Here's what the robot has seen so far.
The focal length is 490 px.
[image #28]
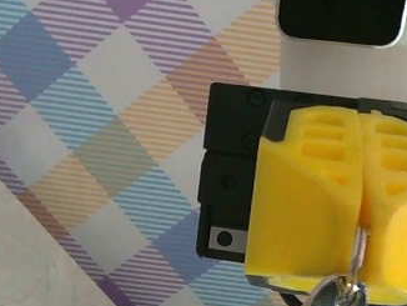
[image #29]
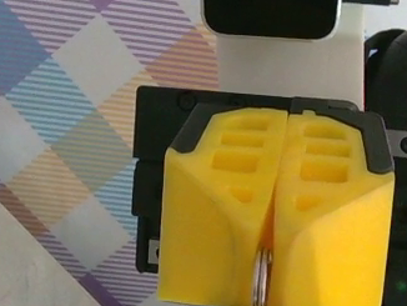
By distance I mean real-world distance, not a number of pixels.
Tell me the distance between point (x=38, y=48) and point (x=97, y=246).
around 11.3 in
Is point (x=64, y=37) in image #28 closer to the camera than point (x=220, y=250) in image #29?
no
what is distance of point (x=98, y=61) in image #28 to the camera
around 27.6 in
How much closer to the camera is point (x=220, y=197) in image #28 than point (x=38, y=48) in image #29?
20.0 in
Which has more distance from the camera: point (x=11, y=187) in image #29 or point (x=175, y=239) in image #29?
point (x=11, y=187) in image #29
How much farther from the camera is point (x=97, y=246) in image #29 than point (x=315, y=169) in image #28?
25.1 in
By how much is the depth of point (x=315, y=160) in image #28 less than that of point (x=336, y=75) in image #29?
2.0 in
